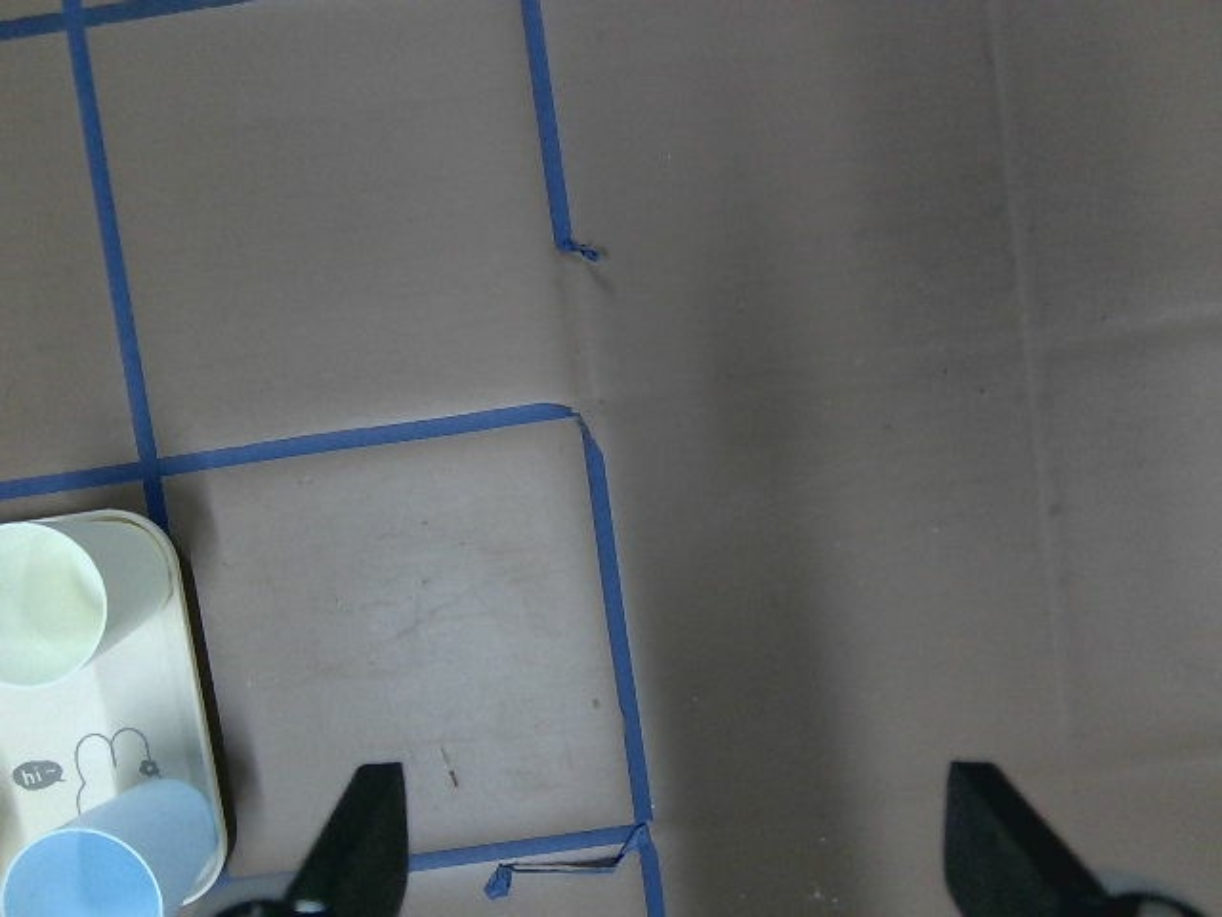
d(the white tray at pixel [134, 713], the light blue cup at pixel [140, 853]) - 9.8 cm
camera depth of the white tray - 48.9 cm
